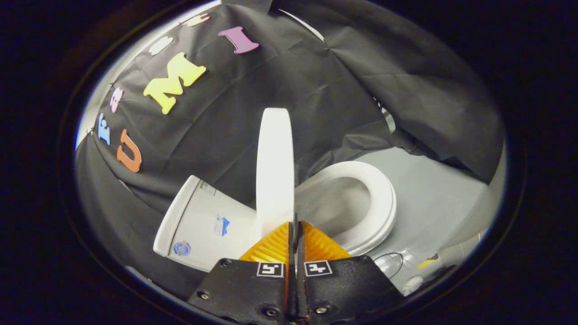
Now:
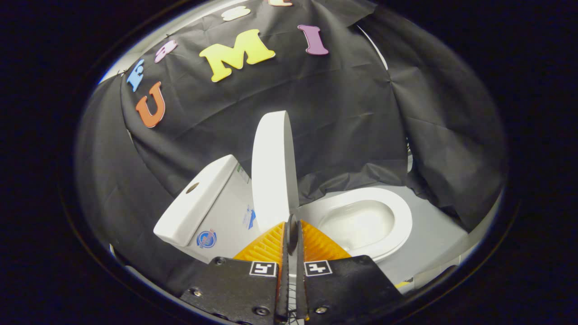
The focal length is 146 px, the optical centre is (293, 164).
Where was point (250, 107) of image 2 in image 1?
[206, 123]
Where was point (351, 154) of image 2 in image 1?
[324, 132]
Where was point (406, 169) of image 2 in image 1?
[388, 128]
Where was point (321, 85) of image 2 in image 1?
[261, 78]
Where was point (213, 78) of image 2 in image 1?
[163, 111]
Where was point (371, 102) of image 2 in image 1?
[320, 74]
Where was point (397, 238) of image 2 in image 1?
[379, 219]
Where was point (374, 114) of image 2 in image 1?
[328, 86]
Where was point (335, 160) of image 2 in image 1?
[310, 143]
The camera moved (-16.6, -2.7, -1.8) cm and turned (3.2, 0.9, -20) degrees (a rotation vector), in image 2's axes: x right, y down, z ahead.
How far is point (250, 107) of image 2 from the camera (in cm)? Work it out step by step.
Same point in image 1: (206, 123)
Lens distortion: too large to triangulate
Estimated depth: about 74.8 cm
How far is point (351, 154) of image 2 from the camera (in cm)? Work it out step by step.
Same point in image 1: (324, 132)
Lens distortion: too large to triangulate
Estimated depth: about 101.9 cm
